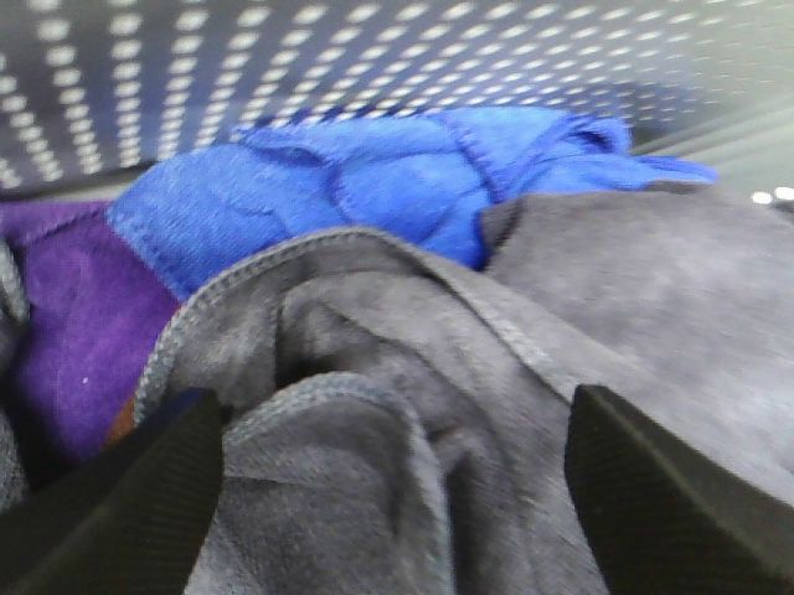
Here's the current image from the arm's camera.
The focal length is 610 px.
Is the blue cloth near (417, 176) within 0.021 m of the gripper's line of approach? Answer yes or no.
No.

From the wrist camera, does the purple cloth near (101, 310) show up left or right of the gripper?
left

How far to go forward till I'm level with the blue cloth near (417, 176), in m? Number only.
0.090

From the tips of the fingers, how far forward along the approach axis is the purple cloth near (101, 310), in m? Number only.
0.063

